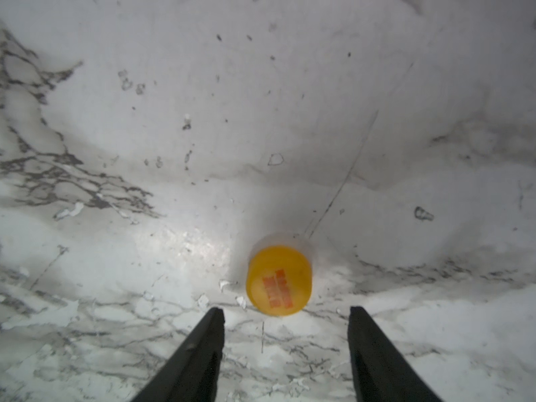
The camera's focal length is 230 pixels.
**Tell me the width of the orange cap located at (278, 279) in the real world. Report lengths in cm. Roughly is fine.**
3 centimeters or so.

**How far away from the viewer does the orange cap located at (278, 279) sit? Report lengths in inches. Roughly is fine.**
Approximately 4 inches.

